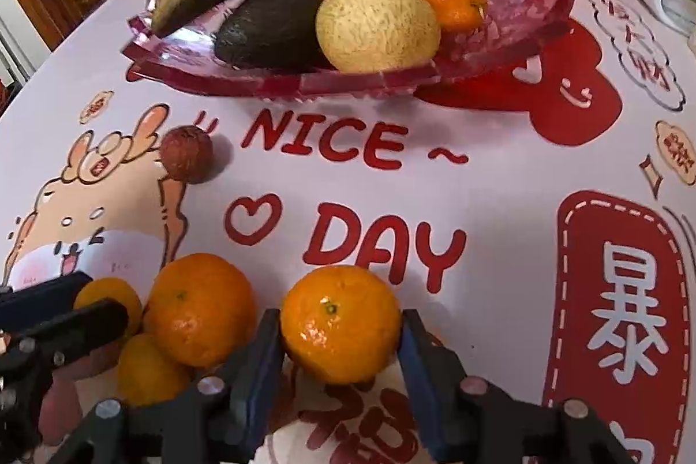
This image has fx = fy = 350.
For the mandarin, the width is 3.8 cm.
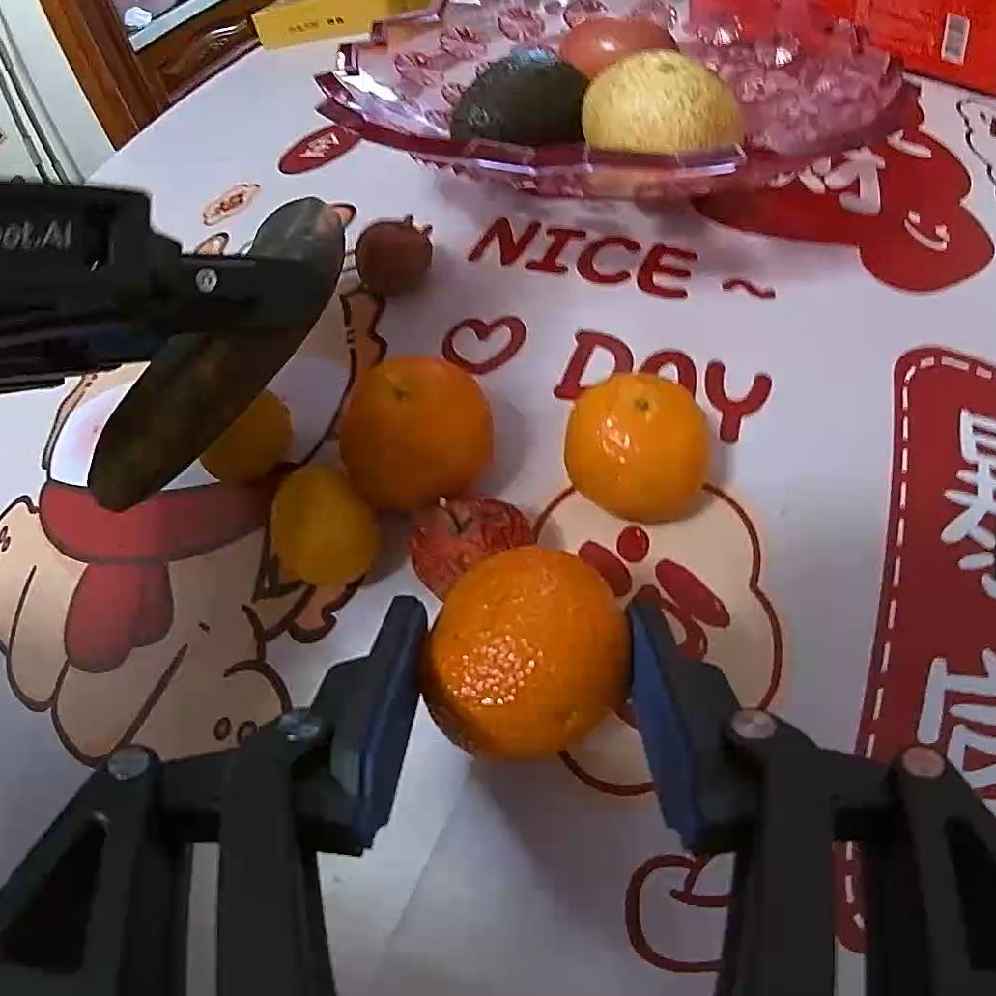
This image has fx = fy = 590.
For the large orange, the width is 4.0 cm.
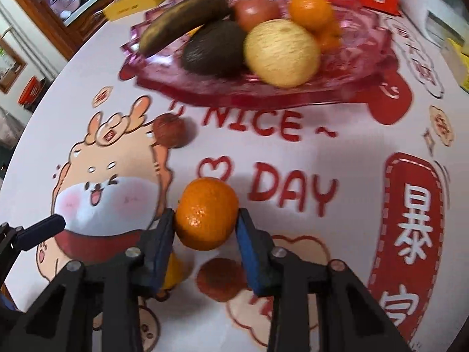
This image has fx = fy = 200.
For the tangerine, the width is 3.4 cm.
